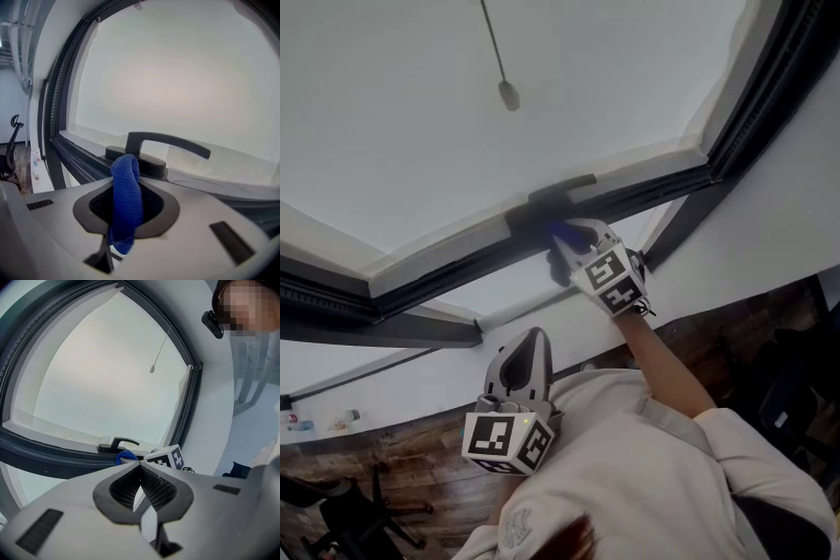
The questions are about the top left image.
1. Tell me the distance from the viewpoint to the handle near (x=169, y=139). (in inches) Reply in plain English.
It's roughly 4.5 inches from the lens.
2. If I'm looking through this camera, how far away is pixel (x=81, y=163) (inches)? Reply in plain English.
Close to 5.9 inches.
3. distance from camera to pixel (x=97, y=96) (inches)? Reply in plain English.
8.2 inches.
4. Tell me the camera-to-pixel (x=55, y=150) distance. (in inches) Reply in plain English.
I'd say 9.8 inches.
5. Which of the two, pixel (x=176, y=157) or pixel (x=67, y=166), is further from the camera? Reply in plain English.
That would be pixel (x=67, y=166).
